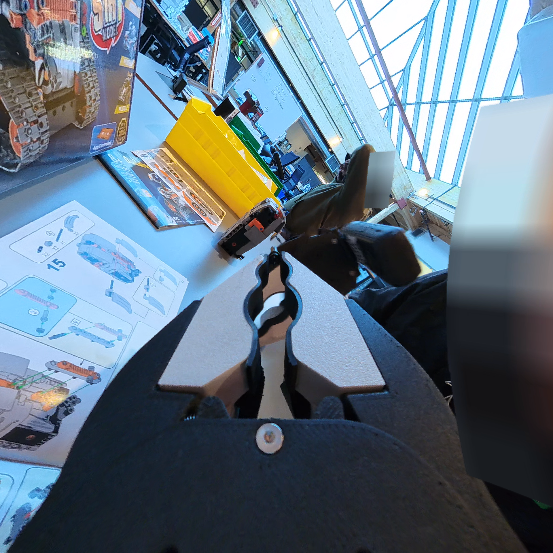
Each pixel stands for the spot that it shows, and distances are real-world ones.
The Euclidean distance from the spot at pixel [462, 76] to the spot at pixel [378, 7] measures 2313 mm.
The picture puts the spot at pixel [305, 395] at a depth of 73 mm.
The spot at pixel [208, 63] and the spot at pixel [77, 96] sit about 6171 mm from each other.
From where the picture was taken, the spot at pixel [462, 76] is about 4624 mm away.
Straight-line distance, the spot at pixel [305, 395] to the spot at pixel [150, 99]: 759 mm.
